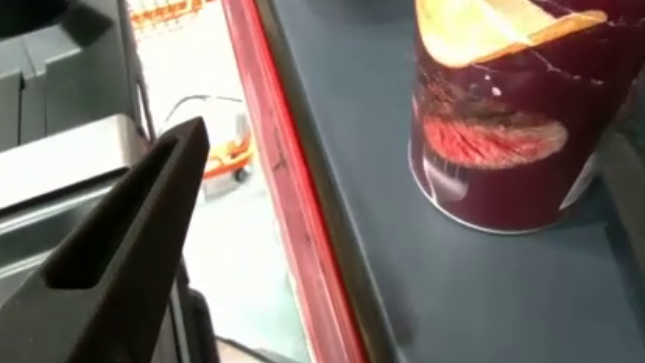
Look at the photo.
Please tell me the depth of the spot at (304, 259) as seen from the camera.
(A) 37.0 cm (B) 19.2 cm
(B)
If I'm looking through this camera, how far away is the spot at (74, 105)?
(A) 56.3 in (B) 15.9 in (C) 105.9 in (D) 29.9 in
(B)
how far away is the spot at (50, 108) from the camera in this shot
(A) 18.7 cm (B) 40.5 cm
(B)
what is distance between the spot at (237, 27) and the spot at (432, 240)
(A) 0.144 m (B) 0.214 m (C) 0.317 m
(A)
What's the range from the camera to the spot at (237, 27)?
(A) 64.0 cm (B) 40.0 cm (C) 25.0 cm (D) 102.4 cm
(C)
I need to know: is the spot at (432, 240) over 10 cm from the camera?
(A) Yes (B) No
(A)
